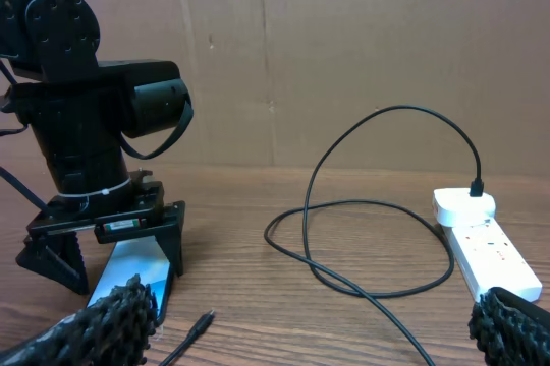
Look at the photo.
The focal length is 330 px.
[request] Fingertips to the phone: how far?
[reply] 13.3 inches.
